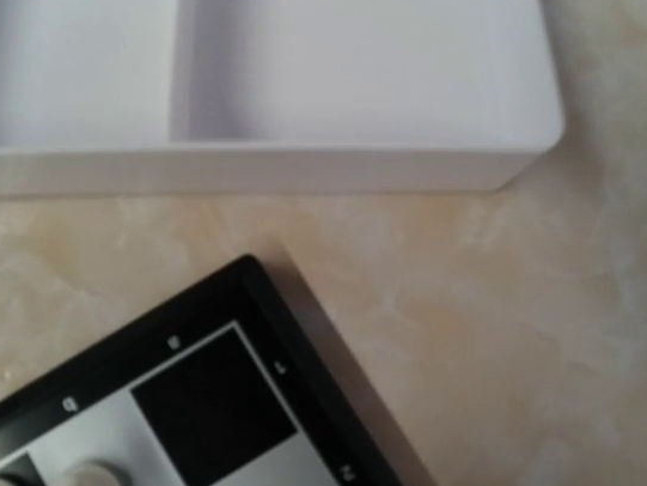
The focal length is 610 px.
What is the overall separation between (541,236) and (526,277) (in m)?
0.014

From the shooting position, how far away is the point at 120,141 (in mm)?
181

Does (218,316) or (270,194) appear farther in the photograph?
(270,194)

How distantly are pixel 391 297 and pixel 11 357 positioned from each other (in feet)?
0.371

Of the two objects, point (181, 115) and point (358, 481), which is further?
point (181, 115)

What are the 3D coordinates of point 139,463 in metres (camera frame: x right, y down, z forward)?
(-0.046, 0.056, 0.145)

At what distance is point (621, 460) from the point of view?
0.557 ft

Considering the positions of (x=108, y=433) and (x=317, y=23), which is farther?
(x=317, y=23)

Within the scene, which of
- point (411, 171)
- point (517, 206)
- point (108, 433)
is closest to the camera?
point (108, 433)

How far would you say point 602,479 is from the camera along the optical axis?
16.8 centimetres

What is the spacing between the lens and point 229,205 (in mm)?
181

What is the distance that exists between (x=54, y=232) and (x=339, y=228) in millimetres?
86

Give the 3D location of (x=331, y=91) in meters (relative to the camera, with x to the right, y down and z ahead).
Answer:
(0.003, -0.048, 0.190)

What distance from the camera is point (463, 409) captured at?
0.170m

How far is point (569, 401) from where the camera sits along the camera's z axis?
0.173m

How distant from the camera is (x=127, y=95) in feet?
0.606

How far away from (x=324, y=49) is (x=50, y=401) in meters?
0.134

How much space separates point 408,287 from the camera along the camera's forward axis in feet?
0.585

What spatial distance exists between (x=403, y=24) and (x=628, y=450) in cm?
15.5

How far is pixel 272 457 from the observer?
0.148 metres

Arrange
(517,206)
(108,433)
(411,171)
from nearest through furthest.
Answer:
1. (108,433)
2. (411,171)
3. (517,206)

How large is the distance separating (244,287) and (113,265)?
1.74 inches

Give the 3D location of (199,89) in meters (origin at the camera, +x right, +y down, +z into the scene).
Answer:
(-0.039, -0.049, 0.187)
